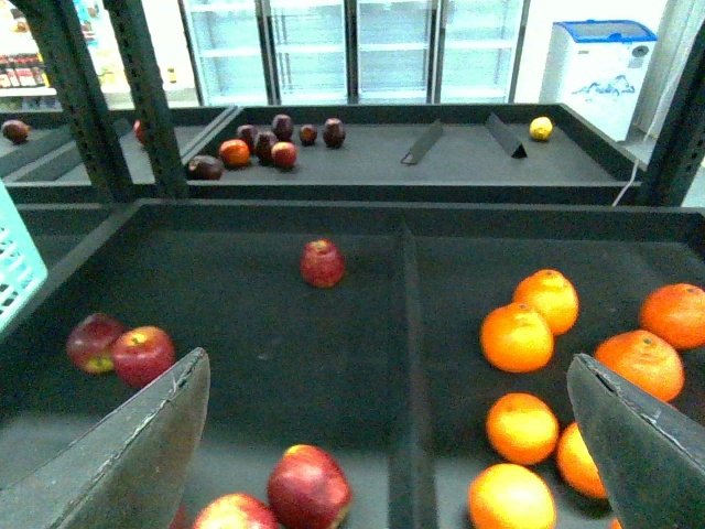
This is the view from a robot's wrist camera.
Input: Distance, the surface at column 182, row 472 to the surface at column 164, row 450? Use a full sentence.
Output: From the surface at column 182, row 472 to the surface at column 164, row 450 it is 0.010 m.
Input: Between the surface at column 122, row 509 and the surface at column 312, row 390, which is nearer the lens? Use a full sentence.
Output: Between the surface at column 122, row 509 and the surface at column 312, row 390, the nearer to the camera turns out to be the surface at column 122, row 509.
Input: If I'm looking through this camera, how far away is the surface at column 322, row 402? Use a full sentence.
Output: The camera is separated from the surface at column 322, row 402 by 0.581 m.
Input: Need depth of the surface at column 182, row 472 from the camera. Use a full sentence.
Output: In camera coordinates, the surface at column 182, row 472 has a depth of 0.086 m.
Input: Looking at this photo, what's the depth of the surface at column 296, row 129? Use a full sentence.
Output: The surface at column 296, row 129 lies at roughly 1.568 m from the camera.
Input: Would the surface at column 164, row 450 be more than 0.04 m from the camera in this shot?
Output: yes
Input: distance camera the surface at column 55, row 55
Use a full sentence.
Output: The surface at column 55, row 55 lies at roughly 0.780 m from the camera.
